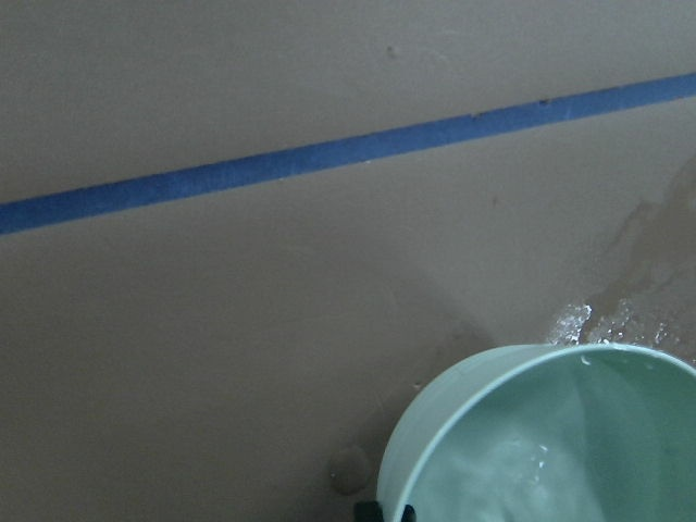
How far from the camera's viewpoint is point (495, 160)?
0.658 feet

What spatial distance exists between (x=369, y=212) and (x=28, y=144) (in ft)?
0.38

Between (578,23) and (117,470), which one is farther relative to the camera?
(578,23)

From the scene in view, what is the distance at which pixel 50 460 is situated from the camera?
172mm

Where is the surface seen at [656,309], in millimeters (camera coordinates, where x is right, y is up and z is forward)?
(137, -20, 225)

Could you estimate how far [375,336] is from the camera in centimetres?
19.5

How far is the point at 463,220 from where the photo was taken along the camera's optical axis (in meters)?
0.20

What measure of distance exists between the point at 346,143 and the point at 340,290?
0.06 meters

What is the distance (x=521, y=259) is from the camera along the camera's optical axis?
207mm

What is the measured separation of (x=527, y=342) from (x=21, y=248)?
0.627ft

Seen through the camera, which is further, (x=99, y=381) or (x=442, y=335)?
(x=442, y=335)

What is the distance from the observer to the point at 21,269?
16.5 centimetres

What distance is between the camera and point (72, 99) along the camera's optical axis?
164 mm

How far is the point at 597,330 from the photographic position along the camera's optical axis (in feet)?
0.72

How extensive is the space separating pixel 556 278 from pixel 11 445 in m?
0.21

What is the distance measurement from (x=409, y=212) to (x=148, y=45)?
108 mm

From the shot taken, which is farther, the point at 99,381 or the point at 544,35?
the point at 544,35

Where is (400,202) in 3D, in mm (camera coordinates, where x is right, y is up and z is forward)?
(20, 23, 193)

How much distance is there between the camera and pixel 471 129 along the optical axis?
197 millimetres

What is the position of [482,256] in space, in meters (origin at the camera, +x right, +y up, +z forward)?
(0.054, 0.003, 0.203)

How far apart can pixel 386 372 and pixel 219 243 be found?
0.264ft
